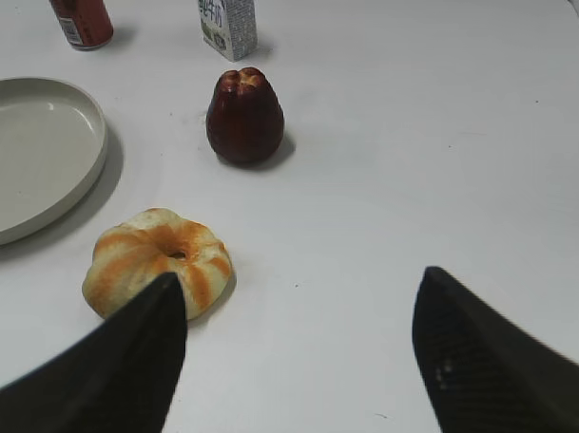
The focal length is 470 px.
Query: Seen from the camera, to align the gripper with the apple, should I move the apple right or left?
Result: Right
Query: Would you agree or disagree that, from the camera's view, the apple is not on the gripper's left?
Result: Disagree
